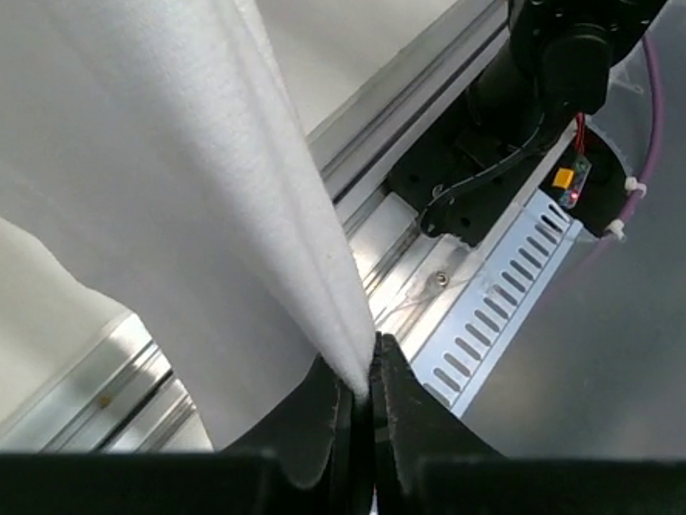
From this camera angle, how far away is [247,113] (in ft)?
0.332

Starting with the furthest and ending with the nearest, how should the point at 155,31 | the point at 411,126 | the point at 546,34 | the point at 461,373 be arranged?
the point at 411,126 > the point at 461,373 > the point at 546,34 > the point at 155,31

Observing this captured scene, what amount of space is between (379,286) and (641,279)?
0.186 meters

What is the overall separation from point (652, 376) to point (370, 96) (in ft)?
0.829

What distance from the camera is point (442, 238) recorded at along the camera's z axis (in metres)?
0.364

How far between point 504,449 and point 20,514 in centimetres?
6.2

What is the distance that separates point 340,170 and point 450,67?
0.123 metres

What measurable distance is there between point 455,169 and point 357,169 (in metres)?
0.062

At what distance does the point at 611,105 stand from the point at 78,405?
406 millimetres

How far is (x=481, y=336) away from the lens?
34.6 cm

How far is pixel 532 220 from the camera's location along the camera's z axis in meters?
0.386

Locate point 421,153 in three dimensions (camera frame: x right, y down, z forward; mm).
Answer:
(49, -64, 375)

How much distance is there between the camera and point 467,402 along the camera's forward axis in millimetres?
327

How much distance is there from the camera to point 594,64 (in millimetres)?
286

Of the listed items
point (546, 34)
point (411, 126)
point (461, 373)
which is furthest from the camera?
point (411, 126)

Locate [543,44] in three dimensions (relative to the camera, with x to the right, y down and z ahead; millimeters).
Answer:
(99, -105, 293)

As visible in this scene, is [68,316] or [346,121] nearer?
[68,316]

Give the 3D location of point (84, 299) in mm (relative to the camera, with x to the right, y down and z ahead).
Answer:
(-128, 21, 304)

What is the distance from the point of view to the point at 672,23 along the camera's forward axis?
0.503 metres

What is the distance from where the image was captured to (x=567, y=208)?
39.6 centimetres

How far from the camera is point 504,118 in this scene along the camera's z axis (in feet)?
1.209

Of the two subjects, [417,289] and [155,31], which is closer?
[155,31]

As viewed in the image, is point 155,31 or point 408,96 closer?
point 155,31
